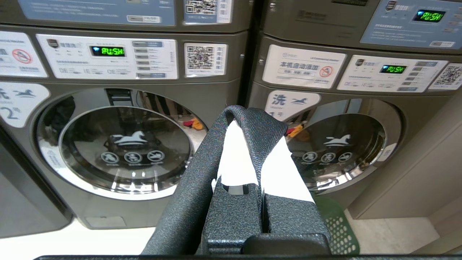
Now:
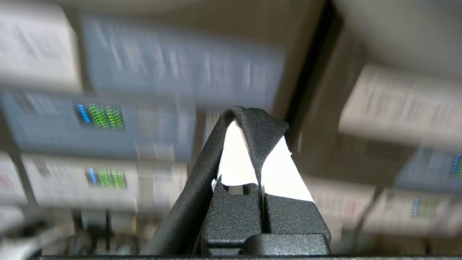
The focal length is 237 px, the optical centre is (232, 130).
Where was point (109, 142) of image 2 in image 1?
[103, 10]
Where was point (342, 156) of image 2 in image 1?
[310, 18]
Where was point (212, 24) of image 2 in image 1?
out of view
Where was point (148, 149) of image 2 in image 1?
[137, 17]
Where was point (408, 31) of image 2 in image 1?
out of view
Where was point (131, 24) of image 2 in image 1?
out of view
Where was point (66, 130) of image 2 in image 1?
out of view
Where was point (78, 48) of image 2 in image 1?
out of view
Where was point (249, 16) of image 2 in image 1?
out of view
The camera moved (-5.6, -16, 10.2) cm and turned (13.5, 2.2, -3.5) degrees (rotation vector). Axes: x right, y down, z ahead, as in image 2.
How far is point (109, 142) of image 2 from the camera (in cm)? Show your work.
In image 1: (103, 10)
Lens distortion: small
Without the rotation = (103, 10) rotated by (-13.5, -2.2, 3.5) degrees = (108, 65)
Parallax in y = 65 - 142 = -77 px
Pixels from centre = 65 - 130 = -65 px
Depth = (focal length * move down - pixels from centre * move ahead) / parallax = (237 * (-16) - (-65) * 10.2) / (-77) = (-3792 - (-663)) / (-77) = -3129 / (-77) = 40.6 cm
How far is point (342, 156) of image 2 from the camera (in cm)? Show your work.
In image 1: (310, 18)
Lens distortion: small
Without the rotation = (310, 18) rotated by (-13.5, -2.2, 3.5) degrees = (299, 85)
Parallax in y = 85 - 156 = -71 px
Pixels from centre = 85 - 130 = -45 px
Depth = (focal length * move down - pixels from centre * move ahead) / parallax = (237 * (-16) - (-45) * 10.2) / (-71) = (-3792 - (-459)) / (-71) = -3333 / (-71) = 46.9 cm
